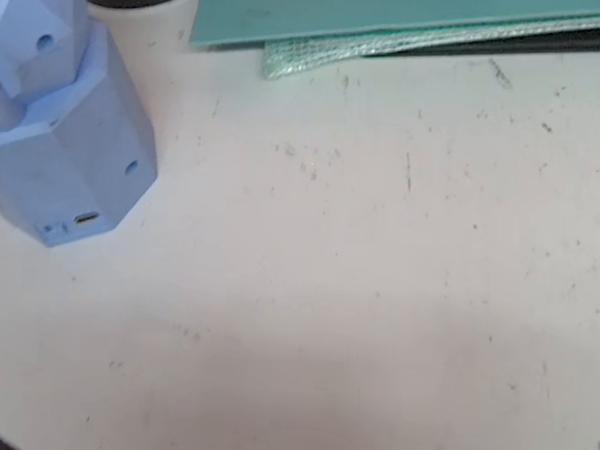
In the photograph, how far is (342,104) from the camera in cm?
23.8

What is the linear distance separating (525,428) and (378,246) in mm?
65

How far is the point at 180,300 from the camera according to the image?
0.671 ft

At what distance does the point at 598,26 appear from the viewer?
0.741 feet

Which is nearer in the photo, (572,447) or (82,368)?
(572,447)

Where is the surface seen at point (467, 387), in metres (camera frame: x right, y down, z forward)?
(0.047, 0.041, 0.181)

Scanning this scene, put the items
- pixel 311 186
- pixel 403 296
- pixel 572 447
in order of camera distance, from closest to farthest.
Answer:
pixel 572 447
pixel 403 296
pixel 311 186

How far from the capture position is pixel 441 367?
18.4cm

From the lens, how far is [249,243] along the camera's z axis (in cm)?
21.3

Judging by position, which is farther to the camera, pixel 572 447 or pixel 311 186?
pixel 311 186

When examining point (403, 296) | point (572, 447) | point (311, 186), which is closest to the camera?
point (572, 447)

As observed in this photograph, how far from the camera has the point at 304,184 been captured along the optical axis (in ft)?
0.728

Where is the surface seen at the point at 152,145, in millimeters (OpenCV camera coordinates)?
(-56, -30, 231)

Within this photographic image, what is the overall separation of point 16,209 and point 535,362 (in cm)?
16.6

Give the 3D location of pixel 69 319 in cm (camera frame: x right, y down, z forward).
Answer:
(-7.6, 2.8, 20.6)

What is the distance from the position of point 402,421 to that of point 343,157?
0.088 m

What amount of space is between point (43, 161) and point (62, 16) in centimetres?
4.4

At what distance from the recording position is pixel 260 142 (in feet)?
0.768

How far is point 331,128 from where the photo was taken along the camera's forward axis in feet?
0.763

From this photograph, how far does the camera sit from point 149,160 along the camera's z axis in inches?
8.82

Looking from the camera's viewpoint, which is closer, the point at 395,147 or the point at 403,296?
the point at 403,296

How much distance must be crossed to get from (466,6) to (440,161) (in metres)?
0.055

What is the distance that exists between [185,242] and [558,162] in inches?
5.17
